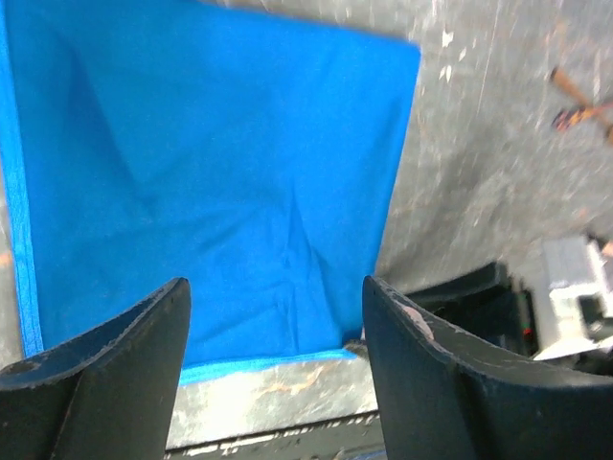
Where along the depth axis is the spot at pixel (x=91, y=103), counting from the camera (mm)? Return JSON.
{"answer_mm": 191}

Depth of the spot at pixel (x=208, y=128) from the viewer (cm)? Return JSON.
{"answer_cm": 22.8}

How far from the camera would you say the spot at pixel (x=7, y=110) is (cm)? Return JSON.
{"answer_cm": 17.3}

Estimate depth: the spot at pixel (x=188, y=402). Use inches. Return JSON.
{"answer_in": 12.0}

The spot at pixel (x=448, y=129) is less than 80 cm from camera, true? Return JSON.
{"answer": true}

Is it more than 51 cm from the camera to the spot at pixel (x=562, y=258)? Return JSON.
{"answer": false}

